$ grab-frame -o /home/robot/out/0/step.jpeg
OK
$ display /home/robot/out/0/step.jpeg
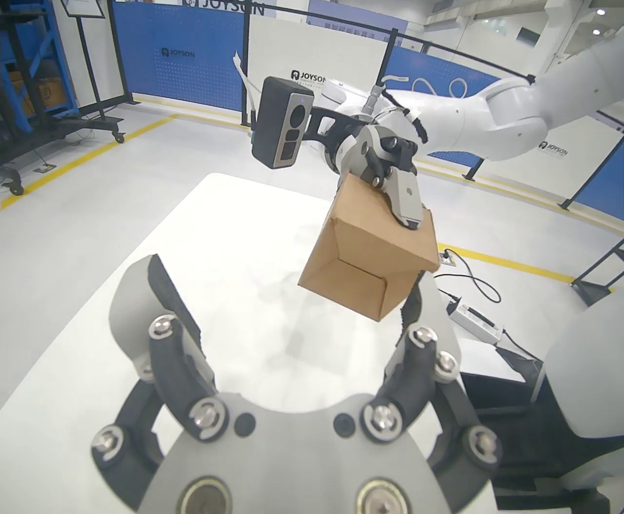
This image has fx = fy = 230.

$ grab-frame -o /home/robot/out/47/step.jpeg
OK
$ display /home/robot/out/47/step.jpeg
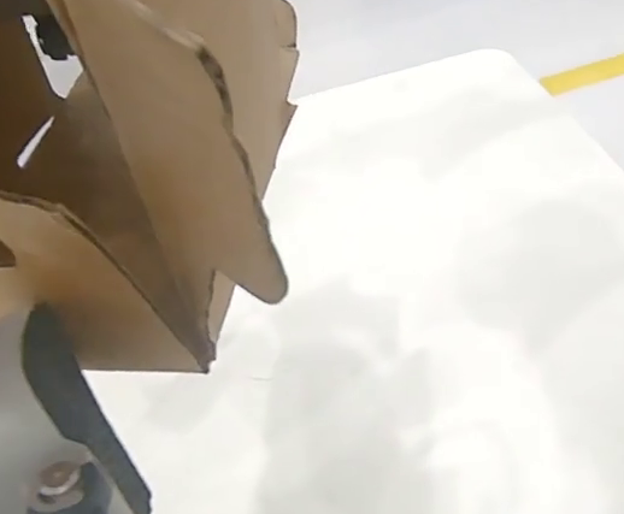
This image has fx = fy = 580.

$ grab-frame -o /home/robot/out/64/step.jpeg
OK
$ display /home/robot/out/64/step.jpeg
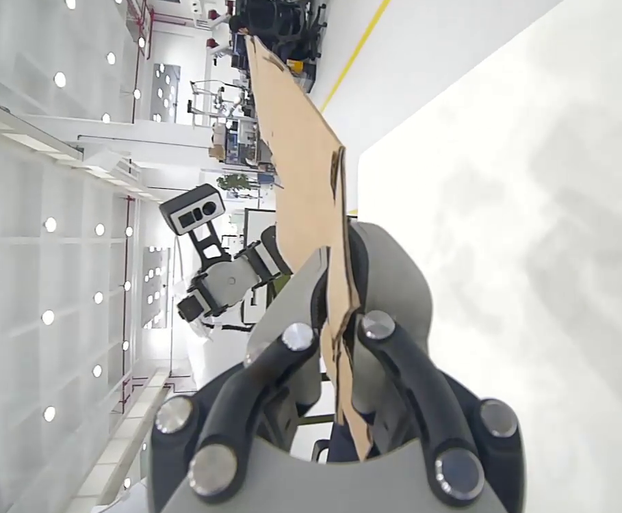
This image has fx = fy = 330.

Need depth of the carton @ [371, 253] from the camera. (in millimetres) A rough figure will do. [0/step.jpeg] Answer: 163 mm
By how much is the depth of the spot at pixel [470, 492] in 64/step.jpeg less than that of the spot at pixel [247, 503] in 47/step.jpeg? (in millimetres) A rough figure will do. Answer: 254 mm
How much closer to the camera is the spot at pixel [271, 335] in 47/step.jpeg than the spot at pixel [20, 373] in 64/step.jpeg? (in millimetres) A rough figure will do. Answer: 4268 mm
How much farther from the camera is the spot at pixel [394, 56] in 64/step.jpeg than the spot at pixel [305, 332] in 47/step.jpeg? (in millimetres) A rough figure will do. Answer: 1622 mm
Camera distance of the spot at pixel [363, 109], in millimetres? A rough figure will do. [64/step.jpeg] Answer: 2571 mm
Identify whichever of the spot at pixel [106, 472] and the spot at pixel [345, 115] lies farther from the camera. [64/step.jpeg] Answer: The spot at pixel [106, 472]
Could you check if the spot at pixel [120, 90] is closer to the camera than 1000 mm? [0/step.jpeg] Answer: No
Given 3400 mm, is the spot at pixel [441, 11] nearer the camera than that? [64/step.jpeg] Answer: Yes
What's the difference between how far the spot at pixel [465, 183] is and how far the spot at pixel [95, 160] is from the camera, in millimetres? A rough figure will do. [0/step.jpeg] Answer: 977 mm
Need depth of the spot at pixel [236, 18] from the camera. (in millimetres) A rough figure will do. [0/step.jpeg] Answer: 2152 mm
